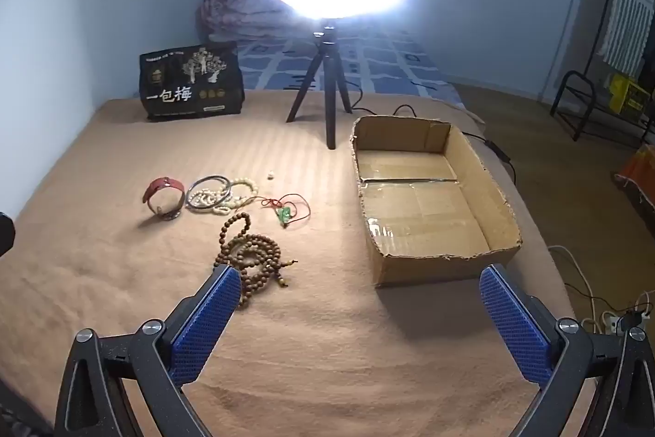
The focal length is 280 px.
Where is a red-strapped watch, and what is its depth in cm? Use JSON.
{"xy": [164, 182], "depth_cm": 30.0}
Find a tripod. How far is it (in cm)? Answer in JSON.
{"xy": [329, 56], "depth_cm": 43.0}
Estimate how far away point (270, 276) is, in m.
0.28
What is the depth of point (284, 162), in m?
0.43
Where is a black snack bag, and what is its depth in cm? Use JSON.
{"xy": [195, 81], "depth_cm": 47.7}
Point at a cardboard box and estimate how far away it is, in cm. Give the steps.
Pixel: (439, 219)
Opposite edges: (361, 206), (497, 184)
Size in pixels = √((497 - 361)² + (206 - 184)²) = 138 px
True size ≈ 18.2 cm
Depth = focal length · true size / size in pixels = 280 · 18.2 / 138 = 36.9 cm
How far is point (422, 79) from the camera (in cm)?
81.6
